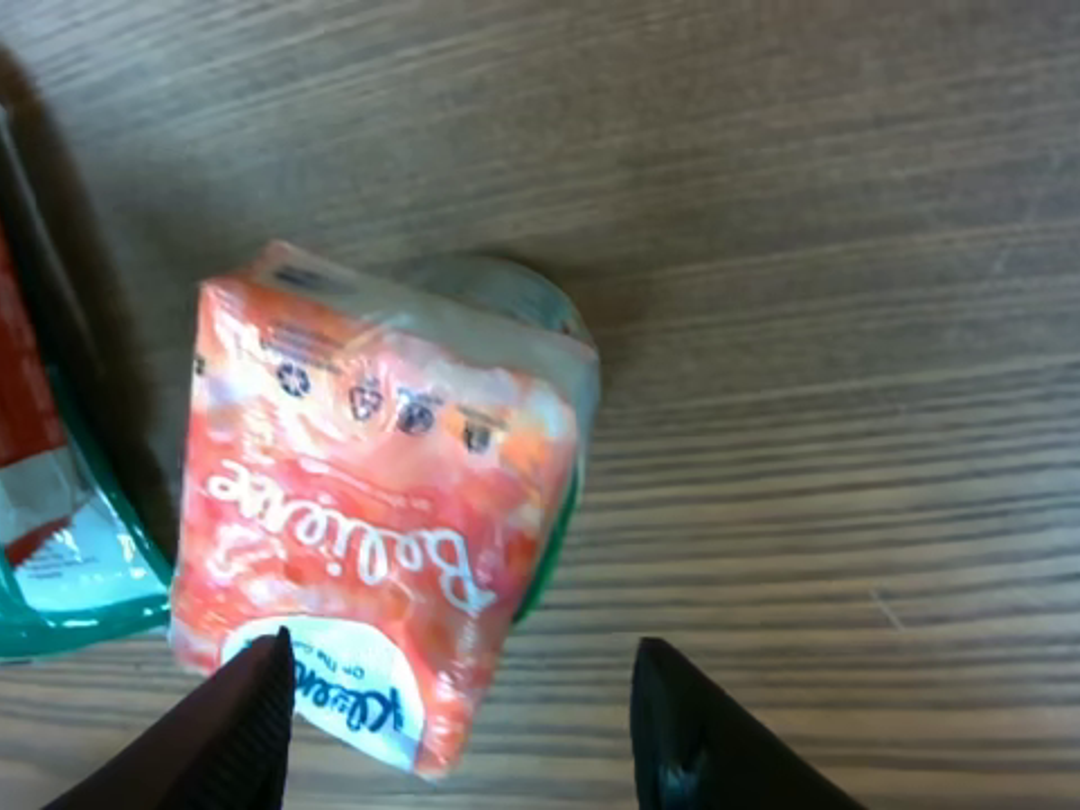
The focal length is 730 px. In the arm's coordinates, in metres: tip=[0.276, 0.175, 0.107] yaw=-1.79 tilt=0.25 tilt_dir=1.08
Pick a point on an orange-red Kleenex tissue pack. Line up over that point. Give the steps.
Orange-red Kleenex tissue pack: pixel (367, 496)
Spot straight below the gripper: (476, 624)
Gap right in the image ≈ -0.015 m
Gap up in the image ≈ 0.019 m
Image right, in the arm's axes = (cos(yaw), sin(yaw)) = (cos(-1.79), sin(-1.79)) = (-0.217, -0.976)
Image up, in the arm's axes = (-sin(yaw), cos(yaw)) = (0.976, -0.217)
Move = gap right × image right + gap up × image up = -0.015 × (-0.217, -0.976) + 0.019 × (0.976, -0.217) = (0.022, 0.011) m
Target = tip + move = (0.276, 0.175) + (0.022, 0.011) = (0.298, 0.186) m
Distance to move = √(0.022² + 0.011²) = 0.025 m
Lined up before moving (within 0.02 m)? 0.025 ≥ 0.02, so no
